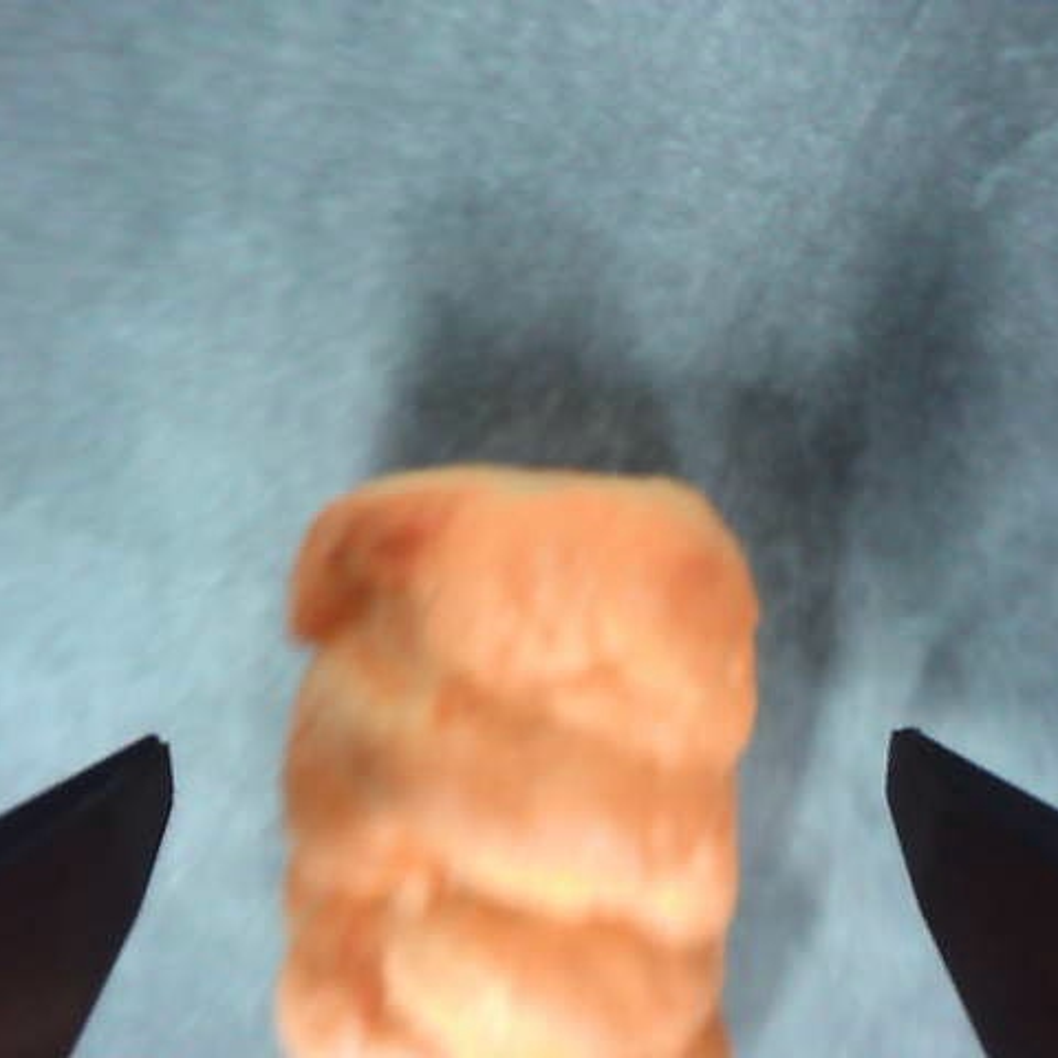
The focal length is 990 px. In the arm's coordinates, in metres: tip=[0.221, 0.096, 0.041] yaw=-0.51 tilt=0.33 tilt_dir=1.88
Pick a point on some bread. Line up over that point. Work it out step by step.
Bread: pixel (523, 772)
Spot straight below the gripper: (537, 764)
Error right in the image ≈ 0.004 m
Error up in the image ≈ 0.008 m
Image right, in the arm's axes = (cos(yaw), sin(yaw)) = (cos(-0.51), sin(-0.51)) = (0.873, -0.488)
Image up, in the arm's axes = (-sin(yaw), cos(yaw)) = (0.488, 0.873)
Move = error right * image right + error up * image up = 0.004 * (0.873, -0.488) + 0.008 * (0.488, 0.873) = (0.007, 0.005) m
Goal = tip + move = (0.221, 0.096) + (0.007, 0.005) = (0.228, 0.101) m
Length of the move = sqrt(0.007^2 + 0.005^2) = 0.009 m
Already lined up (within 0.02 m)? 0.009 < 0.02, so yes
